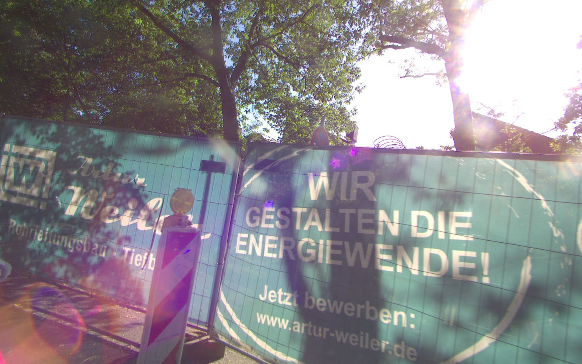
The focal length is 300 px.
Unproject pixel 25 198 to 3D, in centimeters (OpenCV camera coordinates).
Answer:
(-325, 9, 364)

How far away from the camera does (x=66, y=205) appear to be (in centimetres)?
347

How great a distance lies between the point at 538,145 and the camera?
16.8 meters

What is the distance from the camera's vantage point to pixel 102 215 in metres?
3.34

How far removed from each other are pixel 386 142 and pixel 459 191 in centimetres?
2484

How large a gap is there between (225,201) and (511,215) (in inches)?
90.6

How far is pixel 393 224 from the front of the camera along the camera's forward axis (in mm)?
2139

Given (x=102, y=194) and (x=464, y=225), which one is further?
(x=102, y=194)

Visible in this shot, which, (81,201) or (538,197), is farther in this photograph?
(81,201)

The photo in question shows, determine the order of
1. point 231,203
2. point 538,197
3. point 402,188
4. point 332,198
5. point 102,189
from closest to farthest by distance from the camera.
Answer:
point 538,197 < point 402,188 < point 332,198 < point 231,203 < point 102,189

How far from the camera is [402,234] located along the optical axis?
2.11m

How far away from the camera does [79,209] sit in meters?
3.42

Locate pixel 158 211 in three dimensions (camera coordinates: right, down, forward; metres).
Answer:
(-1.42, 0.21, 3.16)

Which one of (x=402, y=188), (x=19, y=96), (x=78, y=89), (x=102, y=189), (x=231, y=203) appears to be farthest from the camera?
(x=78, y=89)

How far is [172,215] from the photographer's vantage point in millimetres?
3087

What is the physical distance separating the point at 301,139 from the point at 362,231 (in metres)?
5.13

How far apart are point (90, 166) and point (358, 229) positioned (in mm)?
3124

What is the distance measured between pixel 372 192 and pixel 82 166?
3.29 meters

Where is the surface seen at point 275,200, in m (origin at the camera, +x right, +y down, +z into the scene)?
(-0.15, 0.09, 2.64)

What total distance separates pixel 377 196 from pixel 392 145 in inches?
1008

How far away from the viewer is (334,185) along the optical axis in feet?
7.90

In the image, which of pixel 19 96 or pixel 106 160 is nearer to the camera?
pixel 106 160

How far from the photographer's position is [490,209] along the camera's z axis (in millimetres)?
1857
